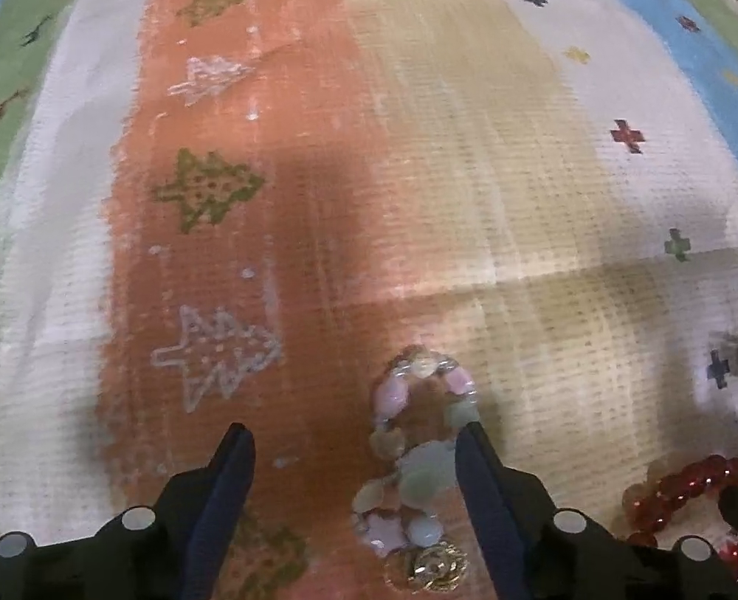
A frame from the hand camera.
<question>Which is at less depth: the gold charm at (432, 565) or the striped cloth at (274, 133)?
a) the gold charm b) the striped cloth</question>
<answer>a</answer>
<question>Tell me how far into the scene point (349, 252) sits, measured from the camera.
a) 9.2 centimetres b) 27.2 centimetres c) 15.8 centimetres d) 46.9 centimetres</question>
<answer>c</answer>
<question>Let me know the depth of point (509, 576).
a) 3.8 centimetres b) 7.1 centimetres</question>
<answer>b</answer>
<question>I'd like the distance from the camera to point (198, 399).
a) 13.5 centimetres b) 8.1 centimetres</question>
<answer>a</answer>
